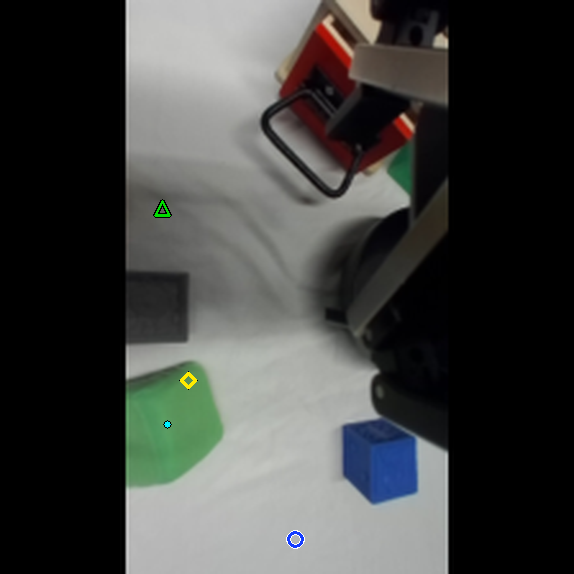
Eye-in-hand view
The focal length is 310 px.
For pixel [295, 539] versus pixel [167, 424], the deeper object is pixel [295, 539].
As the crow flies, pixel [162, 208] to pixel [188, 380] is six inches.
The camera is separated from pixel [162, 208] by eleven inches.
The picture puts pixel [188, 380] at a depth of ten inches.
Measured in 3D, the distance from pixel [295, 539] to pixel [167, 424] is eight inches.
